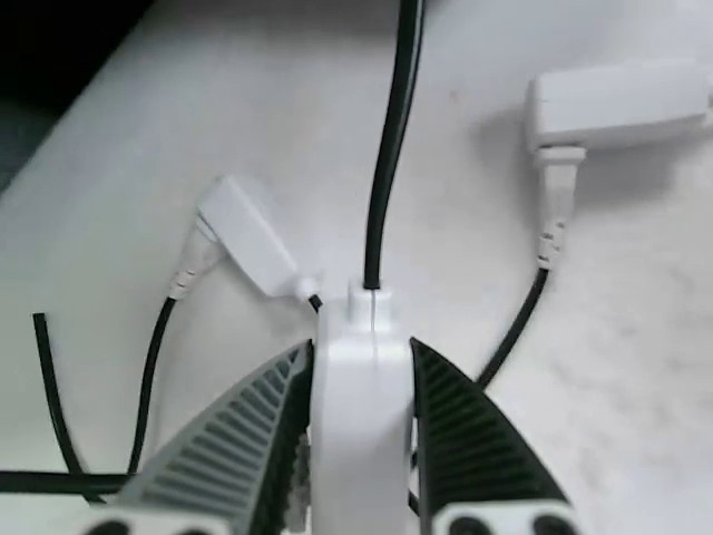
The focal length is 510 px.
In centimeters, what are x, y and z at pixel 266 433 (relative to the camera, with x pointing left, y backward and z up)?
(1.6, -9.7, -3.3)

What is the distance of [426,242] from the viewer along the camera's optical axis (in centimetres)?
17.1

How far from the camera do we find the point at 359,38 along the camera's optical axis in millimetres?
186

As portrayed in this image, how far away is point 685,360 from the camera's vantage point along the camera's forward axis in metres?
0.152

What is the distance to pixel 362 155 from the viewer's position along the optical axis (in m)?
0.184

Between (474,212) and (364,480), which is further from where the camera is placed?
(474,212)

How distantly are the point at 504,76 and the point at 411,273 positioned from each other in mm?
70

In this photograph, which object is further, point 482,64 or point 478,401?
point 482,64

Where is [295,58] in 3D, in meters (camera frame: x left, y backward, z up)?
(0.020, -0.192, 0.078)

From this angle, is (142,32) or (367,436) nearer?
(367,436)

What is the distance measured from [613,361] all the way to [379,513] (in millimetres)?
92

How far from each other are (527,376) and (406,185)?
0.074 metres

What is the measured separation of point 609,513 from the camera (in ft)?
0.520

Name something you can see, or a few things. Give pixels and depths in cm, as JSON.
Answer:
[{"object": "white socket", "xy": [618, 103], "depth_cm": 15.4}, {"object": "white corded plug", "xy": [357, 428], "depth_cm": 10.8}]

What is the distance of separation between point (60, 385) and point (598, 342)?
22.6 centimetres

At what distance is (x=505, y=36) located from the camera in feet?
0.531

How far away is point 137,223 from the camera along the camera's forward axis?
0.218m

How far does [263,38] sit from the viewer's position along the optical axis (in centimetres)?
19.7
